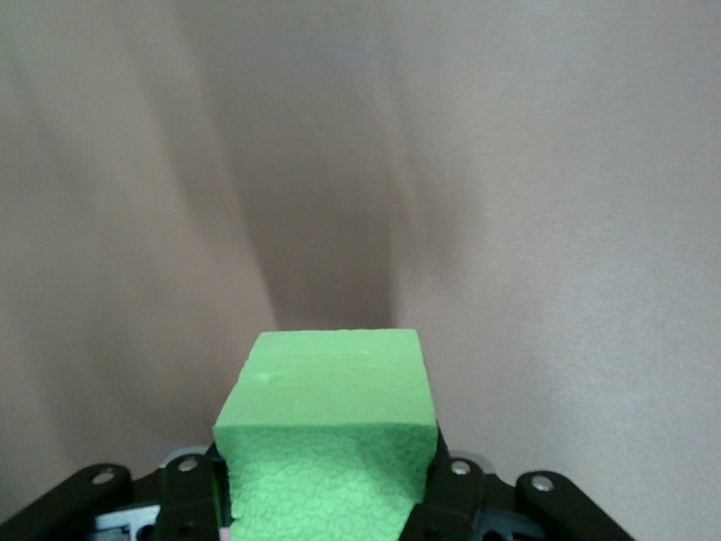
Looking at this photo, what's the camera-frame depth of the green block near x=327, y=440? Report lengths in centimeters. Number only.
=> 11.9
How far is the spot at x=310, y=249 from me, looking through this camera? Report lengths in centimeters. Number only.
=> 22.1
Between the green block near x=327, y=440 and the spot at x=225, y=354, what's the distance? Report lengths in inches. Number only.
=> 5.9
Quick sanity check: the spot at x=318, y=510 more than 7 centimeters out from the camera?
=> Yes
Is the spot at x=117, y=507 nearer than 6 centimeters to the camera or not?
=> No
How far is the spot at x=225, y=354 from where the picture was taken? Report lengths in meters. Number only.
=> 0.252
